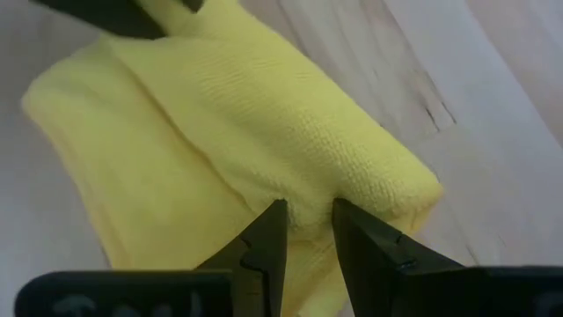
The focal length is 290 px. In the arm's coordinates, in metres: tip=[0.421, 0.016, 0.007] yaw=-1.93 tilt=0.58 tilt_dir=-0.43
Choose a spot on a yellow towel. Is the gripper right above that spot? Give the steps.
Yellow towel: pixel (307, 216)
Going straight down, the gripper lands at: (310, 208)
Offset right in the image ≈ -0.001 m
Offset up in the image ≈ -0.004 m
Image right, in the arm's axes = (cos(yaw), sin(yaw)) = (cos(-1.93), sin(-1.93)) = (-0.352, -0.936)
Image up, in the arm's axes = (-sin(yaw), cos(yaw)) = (0.936, -0.352)
Move = offset right × image right + offset up × image up = -0.001 × (-0.352, -0.936) + (-0.004) × (0.936, -0.352) = (-0.003, 0.002) m
Target = tip + move = (0.421, 0.016) + (-0.003, 0.002) = (0.418, 0.018) m
Length of the move = √((-0.003)² + 0.002²) = 0.004 m
Lined up (within 0.02 m)? 0.004 < 0.02, so yes
